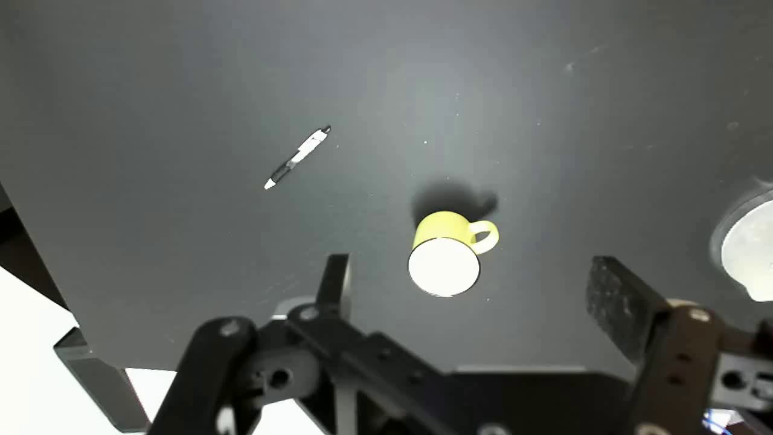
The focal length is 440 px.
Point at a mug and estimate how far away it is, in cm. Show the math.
Location: (444, 264)
Endpoints: (440, 296), (462, 216)
Apparent span = sqrt((462 - 440)^2 + (296 - 216)^2) = 83 px
True span: about 11.4 cm
Distance from the camera = focal length * true span / apparent span = 440 * 11.4 / 83 = 60.4 cm
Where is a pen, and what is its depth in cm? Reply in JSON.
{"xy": [317, 136], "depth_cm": 60.7}
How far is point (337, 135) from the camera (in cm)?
60.5
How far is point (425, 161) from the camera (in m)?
0.605
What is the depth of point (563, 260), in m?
0.651
